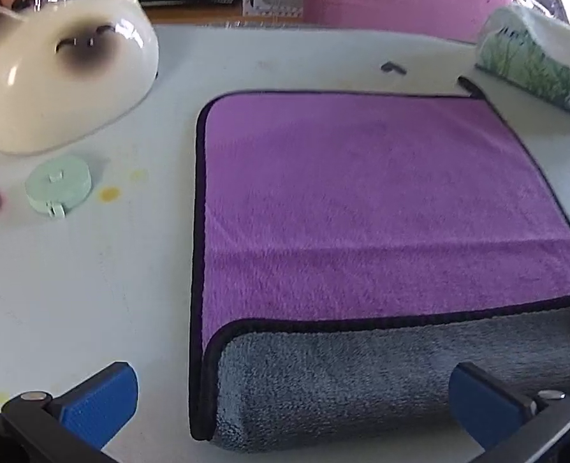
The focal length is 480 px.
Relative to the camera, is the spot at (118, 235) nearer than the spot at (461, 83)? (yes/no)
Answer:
Yes
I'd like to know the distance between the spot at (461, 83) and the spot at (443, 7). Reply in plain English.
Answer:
118.7 cm or so.
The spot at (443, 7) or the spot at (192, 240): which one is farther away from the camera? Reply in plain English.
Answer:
Farther: the spot at (443, 7)
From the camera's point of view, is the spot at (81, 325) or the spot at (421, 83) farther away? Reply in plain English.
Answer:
It would be the spot at (421, 83).
